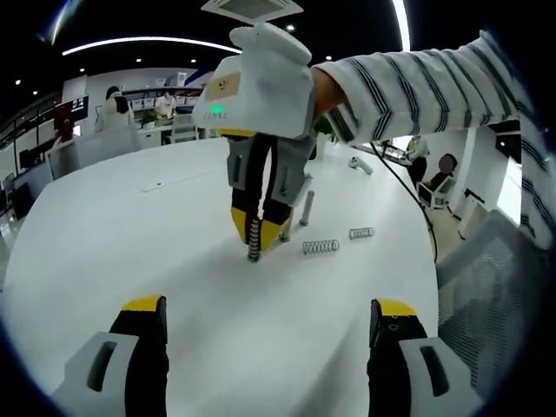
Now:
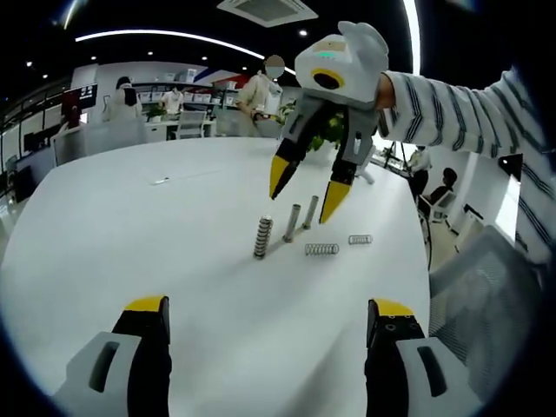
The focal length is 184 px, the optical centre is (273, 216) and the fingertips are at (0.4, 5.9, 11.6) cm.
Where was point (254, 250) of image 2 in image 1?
[248, 252]
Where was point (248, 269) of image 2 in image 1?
[242, 272]
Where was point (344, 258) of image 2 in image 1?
[345, 254]
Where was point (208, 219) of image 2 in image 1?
[201, 222]
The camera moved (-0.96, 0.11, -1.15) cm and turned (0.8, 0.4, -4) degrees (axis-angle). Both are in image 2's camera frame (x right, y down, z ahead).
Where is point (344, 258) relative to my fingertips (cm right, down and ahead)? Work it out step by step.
Same point in image 1: (345, 254)
Lens distortion: small
With the camera's turn undone = (345, 254) rotated by (-0.8, -0.4, 4) degrees = (341, 261)
Parallax in x = 341 − 344 = -3 px, too small to triangulate
Depth ≈ 26.0 cm
Right of the camera ≈ 10.7 cm
Down from the camera ≈ 6.5 cm
From the fingertips = (right, down, depth) − fingertips = (10.7, 6.5, 26.0) − (0.4, 5.9, 11.6) = (10.3, 0.6, 14.4) cm
Is that point where the fingertips would close? no
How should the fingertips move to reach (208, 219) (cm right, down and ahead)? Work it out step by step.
Same point in image 1: (201, 222)
Lens distortion: small
With the camera's turn undone = (201, 222) rotated by (-0.8, -0.4, 4) degrees = (199, 219)
Parallax in x = 199 − 208 = -9 px, too small to triangulate
Depth ≈ 28.5 cm
Right of the camera ≈ -10.5 cm
Down from the camera ≈ 0.5 cm
From the fingertips = (right, down, depth) − fingertips = (-10.5, 0.5, 28.5) − (0.4, 5.9, 11.6) = (-10.9, -5.4, 16.9) cm
Is that point where the fingertips would close? no
